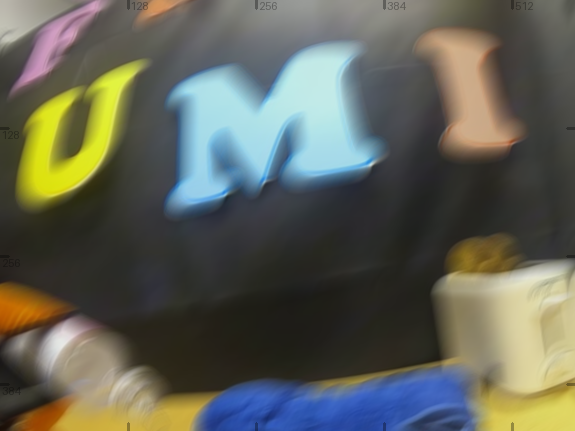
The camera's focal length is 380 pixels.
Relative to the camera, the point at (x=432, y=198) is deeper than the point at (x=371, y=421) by 277 millimeters.
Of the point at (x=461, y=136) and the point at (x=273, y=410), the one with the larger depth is the point at (x=461, y=136).
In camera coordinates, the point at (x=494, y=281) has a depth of 357 millimeters.
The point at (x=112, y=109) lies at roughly 720 millimeters from the camera.
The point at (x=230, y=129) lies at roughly 684 millimeters from the camera.
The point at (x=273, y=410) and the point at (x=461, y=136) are 605 millimeters apart.
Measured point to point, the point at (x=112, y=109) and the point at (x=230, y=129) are 297 millimeters apart.
